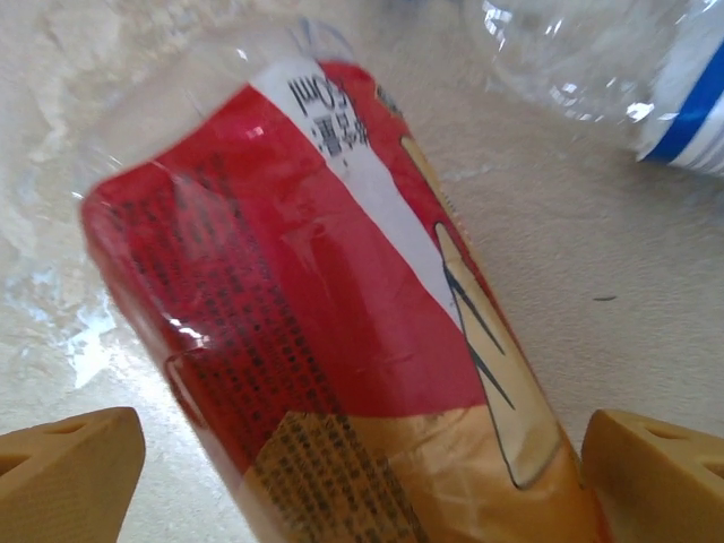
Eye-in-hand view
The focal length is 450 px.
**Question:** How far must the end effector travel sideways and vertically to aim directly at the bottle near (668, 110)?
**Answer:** Right: 51 mm / up: 63 mm

